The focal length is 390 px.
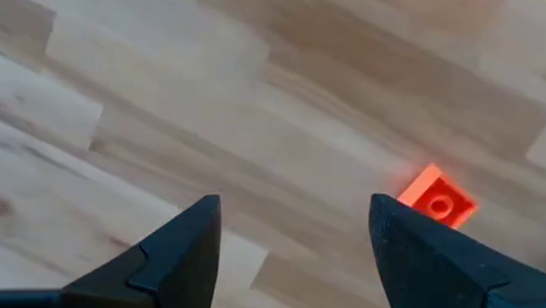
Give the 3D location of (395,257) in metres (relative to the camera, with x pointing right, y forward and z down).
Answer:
(0.028, 0.090, 0.024)

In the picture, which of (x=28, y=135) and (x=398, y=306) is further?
(x=28, y=135)

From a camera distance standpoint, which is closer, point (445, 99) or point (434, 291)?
point (434, 291)

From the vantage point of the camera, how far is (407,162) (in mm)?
252

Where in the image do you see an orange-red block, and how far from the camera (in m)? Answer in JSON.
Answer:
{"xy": [436, 196], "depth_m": 0.234}

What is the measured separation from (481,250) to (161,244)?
0.060 meters

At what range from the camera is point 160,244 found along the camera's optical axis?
7.4 cm

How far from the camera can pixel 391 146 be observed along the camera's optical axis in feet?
0.822

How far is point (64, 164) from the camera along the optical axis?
27.2cm

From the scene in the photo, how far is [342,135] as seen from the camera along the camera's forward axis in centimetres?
25.2

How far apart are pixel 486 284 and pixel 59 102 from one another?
27.3 centimetres

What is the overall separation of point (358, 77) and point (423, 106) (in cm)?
4.4

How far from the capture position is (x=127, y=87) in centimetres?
25.5

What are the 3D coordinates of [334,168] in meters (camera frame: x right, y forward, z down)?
(0.039, 0.257, 0.009)

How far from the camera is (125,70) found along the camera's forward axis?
0.829 ft

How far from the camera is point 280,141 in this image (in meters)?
0.256

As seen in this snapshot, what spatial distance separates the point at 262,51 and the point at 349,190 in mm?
106

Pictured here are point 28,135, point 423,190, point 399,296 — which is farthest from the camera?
point 28,135
